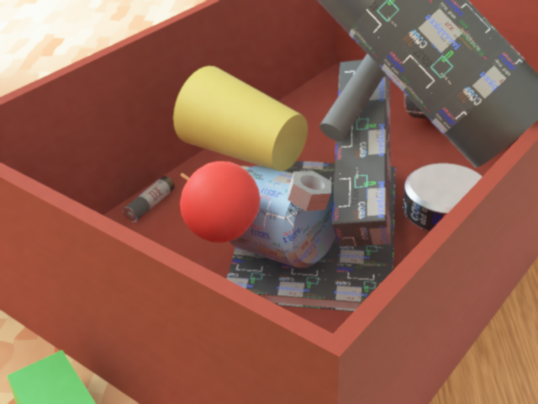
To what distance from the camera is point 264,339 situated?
1.451 ft

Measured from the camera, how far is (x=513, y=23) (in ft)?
2.892

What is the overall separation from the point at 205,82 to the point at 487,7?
0.390 metres

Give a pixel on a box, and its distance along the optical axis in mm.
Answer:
[363,171], 667 mm

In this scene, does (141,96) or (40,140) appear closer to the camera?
(40,140)

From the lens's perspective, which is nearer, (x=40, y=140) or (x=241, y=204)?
(x=241, y=204)

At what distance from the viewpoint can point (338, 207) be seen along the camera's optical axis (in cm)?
65.0

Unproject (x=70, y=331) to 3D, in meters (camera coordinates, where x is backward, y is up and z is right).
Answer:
(-0.612, -0.104, -0.160)

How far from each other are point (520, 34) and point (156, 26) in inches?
16.54

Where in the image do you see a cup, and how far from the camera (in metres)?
(238, 120), 0.671 metres

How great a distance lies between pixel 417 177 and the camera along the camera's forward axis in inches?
30.49

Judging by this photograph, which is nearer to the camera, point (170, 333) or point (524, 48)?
point (170, 333)

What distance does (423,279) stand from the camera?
18.64 inches

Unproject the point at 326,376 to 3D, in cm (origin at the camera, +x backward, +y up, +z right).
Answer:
(-42.2, -9.7, 3.2)

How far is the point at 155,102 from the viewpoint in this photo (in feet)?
2.626

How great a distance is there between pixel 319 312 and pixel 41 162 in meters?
0.289

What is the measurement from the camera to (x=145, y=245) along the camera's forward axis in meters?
0.486

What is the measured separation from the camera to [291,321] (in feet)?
1.403

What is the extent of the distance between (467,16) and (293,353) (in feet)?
1.055
